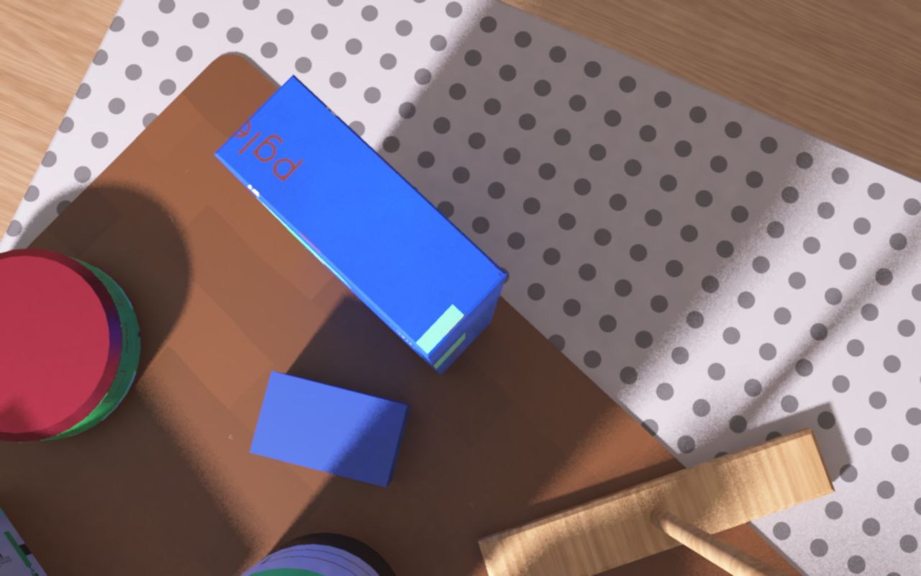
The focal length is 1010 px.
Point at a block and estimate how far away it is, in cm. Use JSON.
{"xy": [330, 429], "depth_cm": 43.5}
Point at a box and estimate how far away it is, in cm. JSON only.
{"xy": [366, 223], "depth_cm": 29.9}
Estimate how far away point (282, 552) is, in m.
0.410
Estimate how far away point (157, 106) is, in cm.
48.9
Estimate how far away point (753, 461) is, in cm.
45.5
